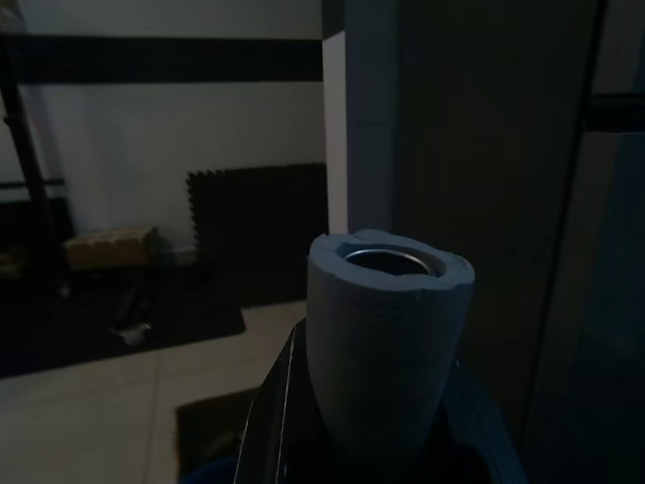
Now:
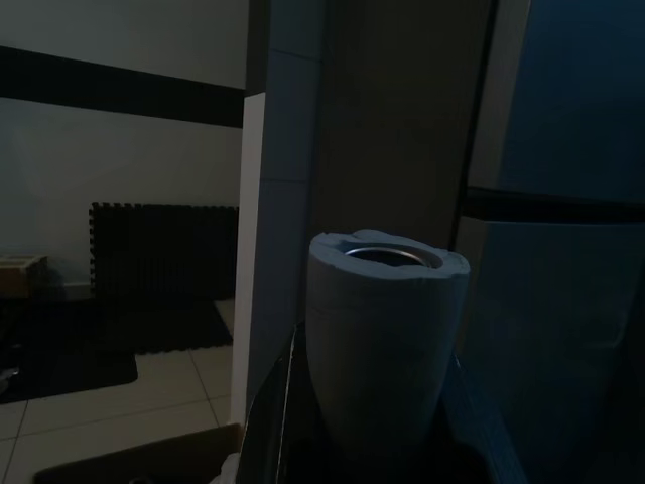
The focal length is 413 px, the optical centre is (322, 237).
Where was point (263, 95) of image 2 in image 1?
[342, 35]
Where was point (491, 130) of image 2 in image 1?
[624, 21]
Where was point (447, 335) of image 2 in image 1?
on the gripper
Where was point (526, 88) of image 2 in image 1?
out of view
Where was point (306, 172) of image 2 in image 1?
[393, 113]
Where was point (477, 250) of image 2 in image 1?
[606, 169]
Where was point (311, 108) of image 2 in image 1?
[394, 42]
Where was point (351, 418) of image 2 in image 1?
on the gripper
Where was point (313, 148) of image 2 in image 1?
[399, 86]
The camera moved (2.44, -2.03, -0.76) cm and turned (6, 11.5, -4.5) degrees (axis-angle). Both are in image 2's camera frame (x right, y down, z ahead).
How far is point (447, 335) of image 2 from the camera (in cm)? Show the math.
In image 1: it moves with the camera, so can't triangulate
Depth by eye ~ 6.2 cm
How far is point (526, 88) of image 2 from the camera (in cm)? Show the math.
In image 1: out of view, so can't triangulate
Depth by eye ~ 50.8 cm
